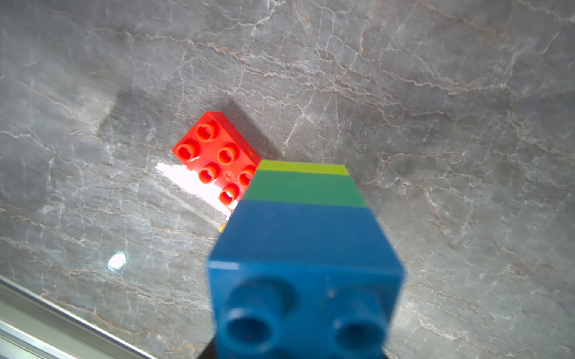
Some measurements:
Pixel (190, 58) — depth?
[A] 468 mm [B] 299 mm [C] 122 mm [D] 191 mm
C
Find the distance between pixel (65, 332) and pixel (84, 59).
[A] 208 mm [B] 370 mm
A
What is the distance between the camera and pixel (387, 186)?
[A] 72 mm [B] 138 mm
B
